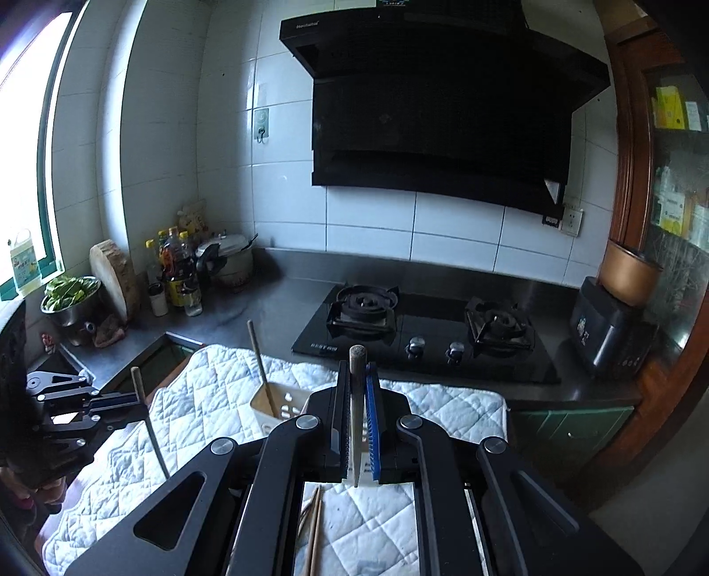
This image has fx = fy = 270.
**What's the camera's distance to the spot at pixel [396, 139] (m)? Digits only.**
0.738

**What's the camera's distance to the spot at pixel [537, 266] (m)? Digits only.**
0.883

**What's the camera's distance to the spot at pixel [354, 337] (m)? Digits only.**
0.755

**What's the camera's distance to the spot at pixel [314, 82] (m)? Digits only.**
0.689

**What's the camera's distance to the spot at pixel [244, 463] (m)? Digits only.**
0.063

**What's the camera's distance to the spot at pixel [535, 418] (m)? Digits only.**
0.543

